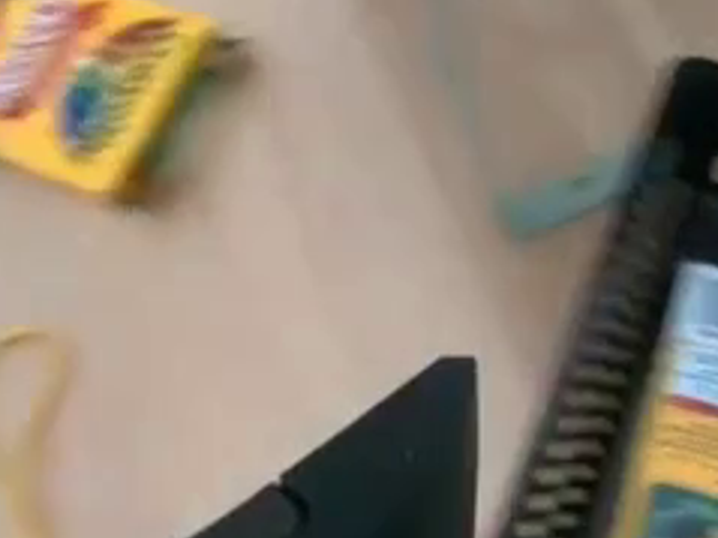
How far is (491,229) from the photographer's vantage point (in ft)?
1.02

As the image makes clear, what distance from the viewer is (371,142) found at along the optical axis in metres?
0.33

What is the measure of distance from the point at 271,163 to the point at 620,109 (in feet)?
0.39

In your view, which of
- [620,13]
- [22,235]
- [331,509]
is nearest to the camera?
[331,509]

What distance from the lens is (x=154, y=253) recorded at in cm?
33.8

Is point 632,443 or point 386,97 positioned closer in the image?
point 632,443

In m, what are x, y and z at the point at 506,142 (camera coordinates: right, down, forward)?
(0.049, -0.042, 0.321)

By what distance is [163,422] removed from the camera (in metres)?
0.32

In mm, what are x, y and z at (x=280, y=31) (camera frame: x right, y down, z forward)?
(-26, -85, 359)

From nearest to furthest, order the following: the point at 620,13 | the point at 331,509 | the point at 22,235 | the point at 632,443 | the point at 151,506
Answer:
the point at 331,509 < the point at 632,443 < the point at 151,506 < the point at 620,13 < the point at 22,235

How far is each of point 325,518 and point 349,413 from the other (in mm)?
233

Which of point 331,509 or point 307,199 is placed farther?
point 307,199

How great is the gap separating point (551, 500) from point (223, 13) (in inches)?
8.68

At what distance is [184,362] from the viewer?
320mm

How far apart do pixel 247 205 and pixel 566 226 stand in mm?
106

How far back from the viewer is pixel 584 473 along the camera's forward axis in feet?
0.82

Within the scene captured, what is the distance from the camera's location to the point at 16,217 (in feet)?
1.17

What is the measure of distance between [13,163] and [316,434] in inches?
5.58

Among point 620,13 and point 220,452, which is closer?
point 220,452

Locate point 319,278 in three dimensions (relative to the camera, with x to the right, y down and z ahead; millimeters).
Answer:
(-11, 3, 320)

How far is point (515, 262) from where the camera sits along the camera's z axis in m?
0.30

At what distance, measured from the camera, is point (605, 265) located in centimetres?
24.1

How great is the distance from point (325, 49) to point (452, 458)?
0.927 feet
